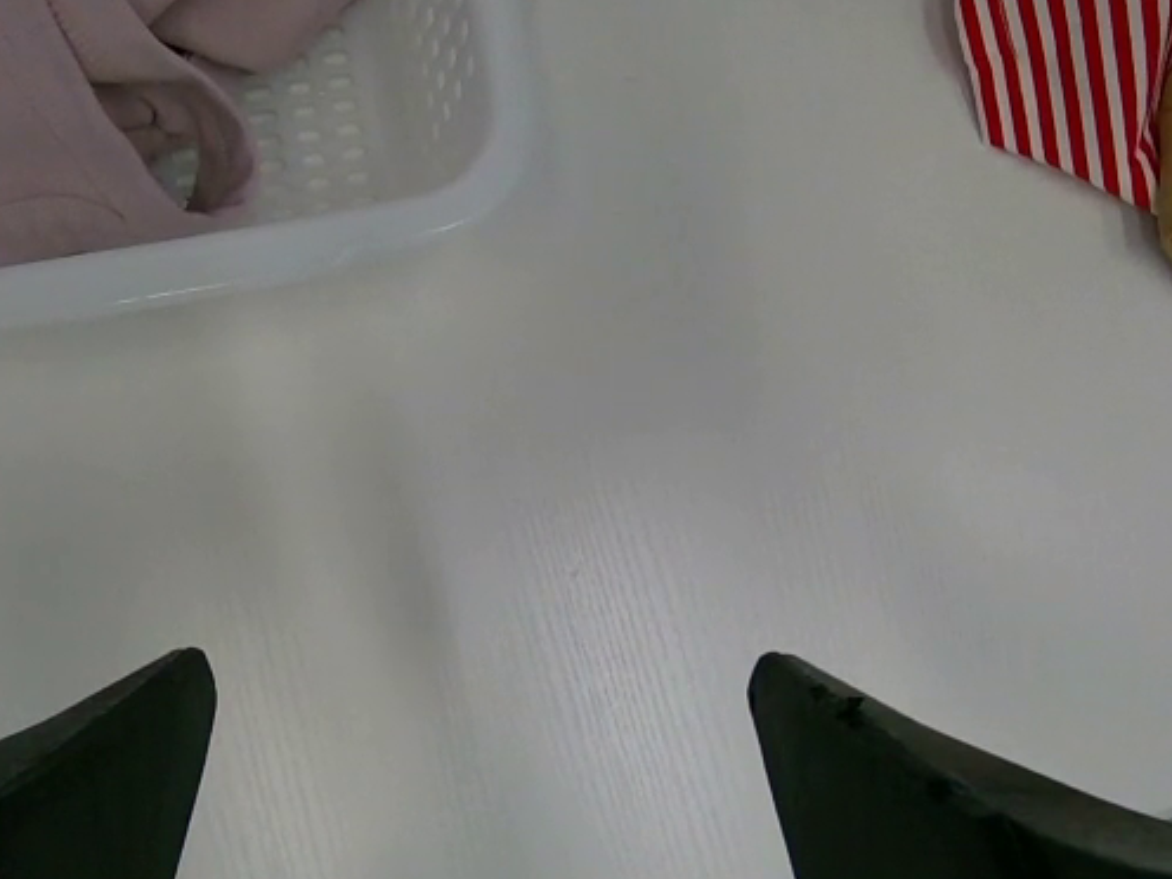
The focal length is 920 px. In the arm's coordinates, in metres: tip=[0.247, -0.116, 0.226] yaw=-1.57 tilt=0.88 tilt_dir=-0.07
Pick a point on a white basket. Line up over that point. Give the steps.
White basket: pixel (391, 138)
Where the gripper would land: (443, 610)
Gap right in the picture ≈ -0.024 m
Gap up in the picture ≈ 0.182 m
Picture right, in the arm's axes = (cos(yaw), sin(yaw)) = (cos(-1.57), sin(-1.57)) = (0.001, -1.000)
Picture up, in the arm's axes = (-sin(yaw), cos(yaw)) = (1.000, 0.001)
Move = gap right × picture right + gap up × picture up = -0.024 × (0.001, -1.000) + 0.182 × (1.000, 0.001) = (0.182, 0.024) m
Target = tip + move = (0.247, -0.116) + (0.182, 0.024) = (0.429, -0.092) m
Distance to move = √(0.182² + 0.024²) = 0.184 m
Lined up to begin with (within 0.02 m)? 0.184 ≥ 0.02, so no
